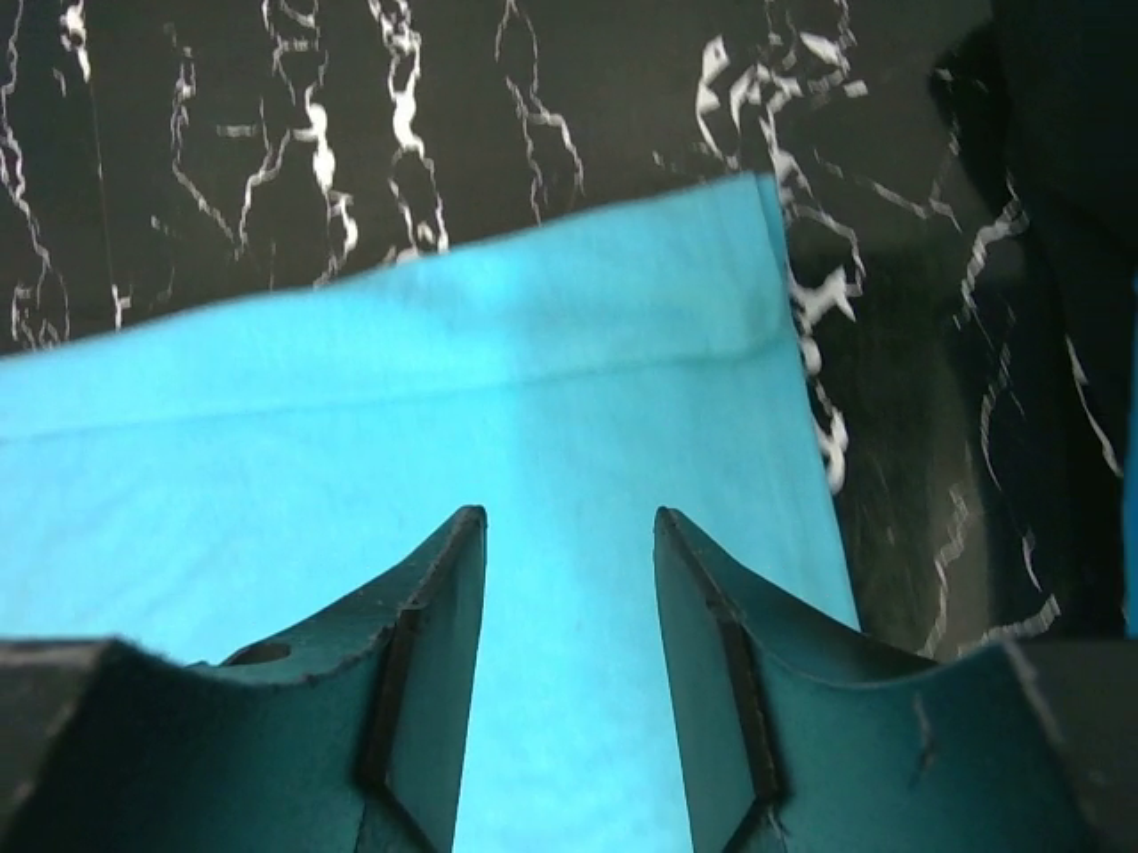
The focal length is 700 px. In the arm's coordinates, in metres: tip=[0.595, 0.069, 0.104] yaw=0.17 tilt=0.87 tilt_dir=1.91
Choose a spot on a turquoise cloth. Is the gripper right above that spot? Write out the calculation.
Turquoise cloth: at (219, 466)
Spot straight below the gripper: (621, 485)
Offset right in the image: about -0.154 m
Offset up in the image: about 0.005 m
Image right, in the arm's axes = (cos(yaw), sin(yaw)) = (cos(0.17), sin(0.17)) = (0.986, 0.169)
Image up, in the arm's axes = (-sin(yaw), cos(yaw)) = (-0.169, 0.986)
Move = offset right * image right + offset up * image up = -0.154 * (0.986, 0.169) + 0.005 * (-0.169, 0.986) = (-0.153, -0.021) m
Target = tip + move = (0.595, 0.069) + (-0.153, -0.021) = (0.442, 0.048) m
Length of the move = sqrt((-0.153)^2 + (-0.021)^2) = 0.154 m
Lined up (within 0.02 m)? 0.154 >= 0.02, so no
